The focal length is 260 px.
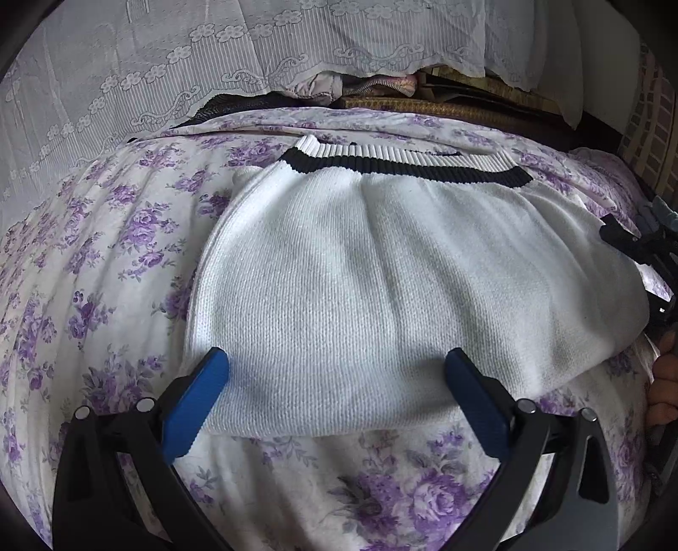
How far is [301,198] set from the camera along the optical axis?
18.5cm

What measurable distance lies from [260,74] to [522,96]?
600mm

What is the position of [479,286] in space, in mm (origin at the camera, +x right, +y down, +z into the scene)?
(75, 4, 121)

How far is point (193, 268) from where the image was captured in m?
0.161

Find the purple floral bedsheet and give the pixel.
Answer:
[106,263]

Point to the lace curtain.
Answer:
(127, 85)

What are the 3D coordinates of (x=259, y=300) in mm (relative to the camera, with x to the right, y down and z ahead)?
(-37, 11, 122)

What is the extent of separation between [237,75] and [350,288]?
1.672 feet

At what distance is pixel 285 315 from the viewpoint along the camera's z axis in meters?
0.118

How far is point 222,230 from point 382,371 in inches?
4.74

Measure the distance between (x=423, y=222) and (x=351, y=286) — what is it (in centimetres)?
7.0

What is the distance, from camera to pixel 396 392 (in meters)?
0.099

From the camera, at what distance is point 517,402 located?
2.46 inches

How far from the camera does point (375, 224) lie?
0.160 meters

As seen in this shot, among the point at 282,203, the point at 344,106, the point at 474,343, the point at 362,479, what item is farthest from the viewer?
the point at 344,106

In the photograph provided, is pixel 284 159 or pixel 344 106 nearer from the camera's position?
pixel 284 159

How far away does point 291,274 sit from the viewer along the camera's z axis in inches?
5.21

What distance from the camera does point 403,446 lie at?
84 mm

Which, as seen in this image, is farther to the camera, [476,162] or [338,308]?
[476,162]
